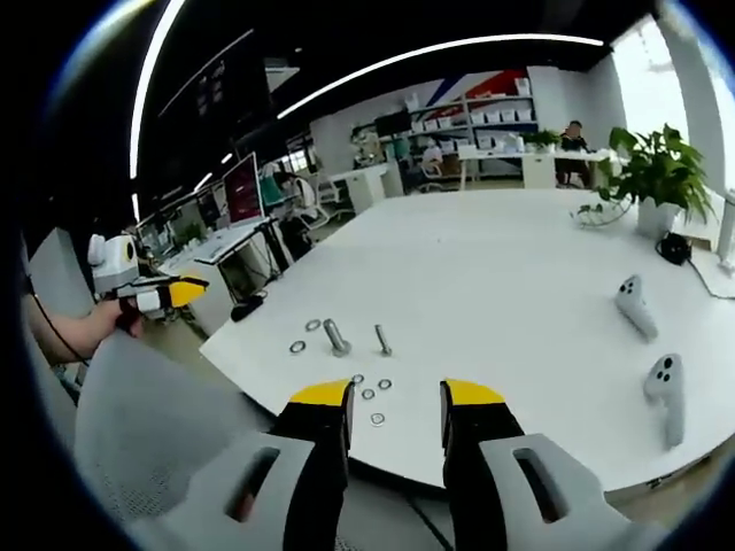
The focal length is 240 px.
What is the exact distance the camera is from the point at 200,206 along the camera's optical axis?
13.674ft

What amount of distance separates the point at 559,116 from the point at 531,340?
5746 millimetres

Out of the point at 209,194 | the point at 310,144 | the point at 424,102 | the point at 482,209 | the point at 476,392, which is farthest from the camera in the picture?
the point at 310,144

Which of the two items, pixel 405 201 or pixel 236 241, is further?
pixel 405 201

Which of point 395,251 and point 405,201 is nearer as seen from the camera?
point 395,251

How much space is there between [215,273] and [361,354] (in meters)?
2.10

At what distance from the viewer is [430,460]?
20.7 centimetres

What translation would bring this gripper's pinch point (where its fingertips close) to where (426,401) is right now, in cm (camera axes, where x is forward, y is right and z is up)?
(15.2, 4.1, -10.6)

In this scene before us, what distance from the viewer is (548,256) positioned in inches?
18.72

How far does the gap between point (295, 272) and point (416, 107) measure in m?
5.81

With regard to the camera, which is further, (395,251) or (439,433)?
(395,251)

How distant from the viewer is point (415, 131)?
5143 mm

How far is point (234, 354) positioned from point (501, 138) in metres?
5.72

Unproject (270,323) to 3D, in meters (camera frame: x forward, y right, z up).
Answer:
(0.528, -0.276, -0.114)

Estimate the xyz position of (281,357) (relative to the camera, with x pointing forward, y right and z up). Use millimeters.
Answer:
(415, -198, -157)

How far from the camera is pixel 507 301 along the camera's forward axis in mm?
398

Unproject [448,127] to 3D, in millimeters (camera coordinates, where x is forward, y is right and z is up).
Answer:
(4736, 1446, 3409)

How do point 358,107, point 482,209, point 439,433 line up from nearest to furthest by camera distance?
1. point 439,433
2. point 482,209
3. point 358,107

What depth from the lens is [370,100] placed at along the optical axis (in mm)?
5001

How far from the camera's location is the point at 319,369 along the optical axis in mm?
371

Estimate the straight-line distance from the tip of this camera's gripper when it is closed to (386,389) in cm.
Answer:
21.0

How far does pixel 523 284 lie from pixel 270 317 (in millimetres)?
577

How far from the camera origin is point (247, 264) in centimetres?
209.7

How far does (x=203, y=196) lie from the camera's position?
4.17 metres

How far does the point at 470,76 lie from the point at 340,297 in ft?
19.66

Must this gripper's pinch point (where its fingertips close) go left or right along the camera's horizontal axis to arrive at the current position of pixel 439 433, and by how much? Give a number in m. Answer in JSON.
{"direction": "right", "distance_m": 0.051}

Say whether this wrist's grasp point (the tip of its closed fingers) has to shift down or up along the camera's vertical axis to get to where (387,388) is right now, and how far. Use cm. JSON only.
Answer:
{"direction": "down", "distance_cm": 10.2}
